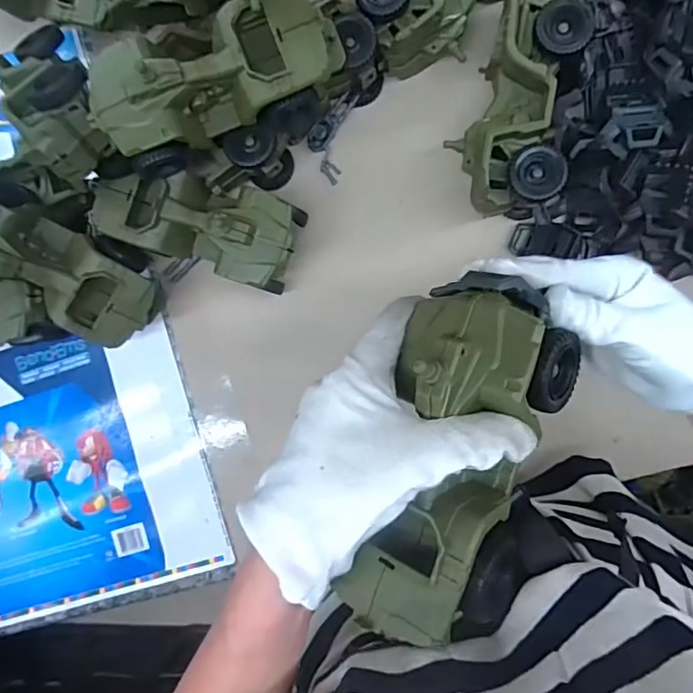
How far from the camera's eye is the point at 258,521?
0.26 m

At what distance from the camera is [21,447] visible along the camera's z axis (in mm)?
574

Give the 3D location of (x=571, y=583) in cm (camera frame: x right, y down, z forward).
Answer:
(11.3, 11.8, 28.0)

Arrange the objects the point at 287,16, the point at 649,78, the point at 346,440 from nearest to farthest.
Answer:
the point at 346,440
the point at 287,16
the point at 649,78

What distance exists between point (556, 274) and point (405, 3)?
286 millimetres

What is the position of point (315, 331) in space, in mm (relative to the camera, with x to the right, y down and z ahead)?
(-31, -15, 555)

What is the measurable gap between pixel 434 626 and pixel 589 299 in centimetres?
18.5

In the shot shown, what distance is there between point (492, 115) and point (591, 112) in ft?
0.28

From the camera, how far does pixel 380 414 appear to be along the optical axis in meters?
0.28

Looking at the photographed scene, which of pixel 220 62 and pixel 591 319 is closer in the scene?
pixel 591 319

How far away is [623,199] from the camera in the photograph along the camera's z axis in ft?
1.54

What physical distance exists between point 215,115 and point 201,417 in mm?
276

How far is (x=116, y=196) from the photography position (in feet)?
1.59

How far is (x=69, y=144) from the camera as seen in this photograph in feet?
1.40

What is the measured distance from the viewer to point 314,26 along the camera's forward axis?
1.318ft

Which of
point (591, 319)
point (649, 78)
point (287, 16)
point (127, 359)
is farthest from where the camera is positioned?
point (127, 359)

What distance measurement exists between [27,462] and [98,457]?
76 mm

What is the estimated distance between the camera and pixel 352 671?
272mm

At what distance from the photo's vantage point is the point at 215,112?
0.45 m

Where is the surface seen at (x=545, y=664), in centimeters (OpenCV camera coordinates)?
(8.9, 14.2, 25.1)

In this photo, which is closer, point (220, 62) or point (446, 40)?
point (220, 62)

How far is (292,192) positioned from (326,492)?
0.35 m

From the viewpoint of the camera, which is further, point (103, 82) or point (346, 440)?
point (103, 82)
